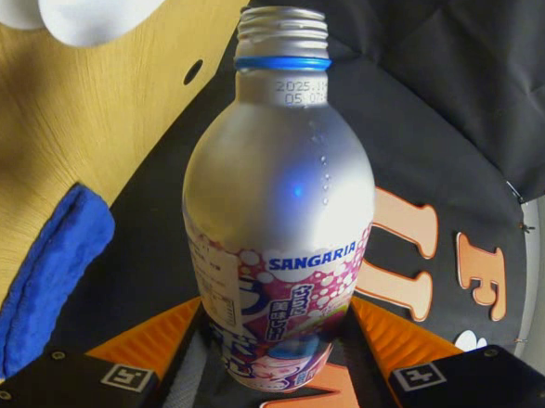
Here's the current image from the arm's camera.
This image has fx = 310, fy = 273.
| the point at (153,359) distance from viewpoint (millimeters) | 91 |
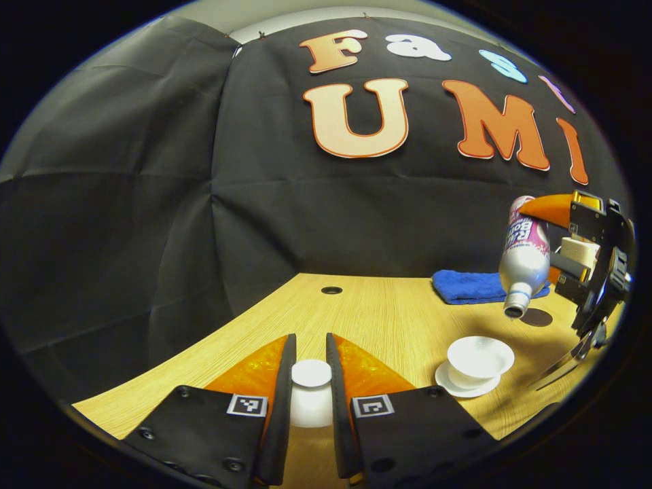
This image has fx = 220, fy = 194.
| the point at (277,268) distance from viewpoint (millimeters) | 696 |
